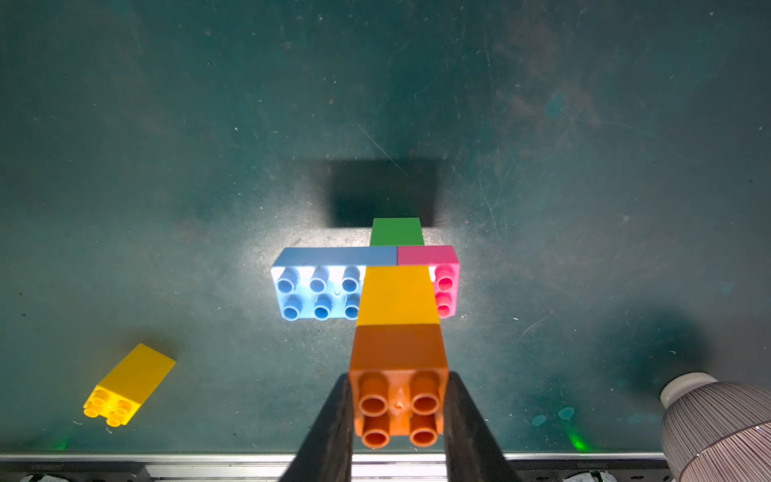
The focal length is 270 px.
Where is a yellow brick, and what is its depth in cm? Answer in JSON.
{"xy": [398, 293], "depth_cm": 11.4}
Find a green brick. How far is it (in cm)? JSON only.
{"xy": [396, 231], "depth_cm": 16.4}
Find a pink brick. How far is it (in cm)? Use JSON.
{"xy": [444, 271], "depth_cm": 13.4}
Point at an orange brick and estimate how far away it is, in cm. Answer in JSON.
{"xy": [398, 375], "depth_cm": 8.3}
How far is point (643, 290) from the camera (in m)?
0.21
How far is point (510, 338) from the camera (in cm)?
23.5
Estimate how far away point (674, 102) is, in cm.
16.0
